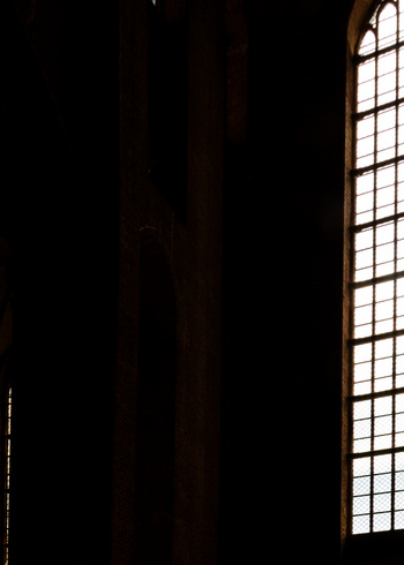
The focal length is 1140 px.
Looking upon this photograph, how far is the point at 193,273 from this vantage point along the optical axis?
19.2 m

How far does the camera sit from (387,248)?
2245 centimetres

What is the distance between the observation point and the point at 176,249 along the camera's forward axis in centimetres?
1813

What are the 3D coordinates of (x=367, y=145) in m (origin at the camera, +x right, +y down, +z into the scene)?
(3.32, -2.72, 23.50)

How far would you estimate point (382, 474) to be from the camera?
2104cm

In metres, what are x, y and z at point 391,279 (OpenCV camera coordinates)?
(3.63, -0.04, 22.14)

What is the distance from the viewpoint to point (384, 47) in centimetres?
2380

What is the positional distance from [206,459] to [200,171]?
16.4 feet

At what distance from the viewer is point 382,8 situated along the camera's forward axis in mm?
24216

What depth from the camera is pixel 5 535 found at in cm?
2517

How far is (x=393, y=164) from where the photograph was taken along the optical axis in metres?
23.0

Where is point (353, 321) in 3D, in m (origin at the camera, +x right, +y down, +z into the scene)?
(2.97, 0.77, 22.57)

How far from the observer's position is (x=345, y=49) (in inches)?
940
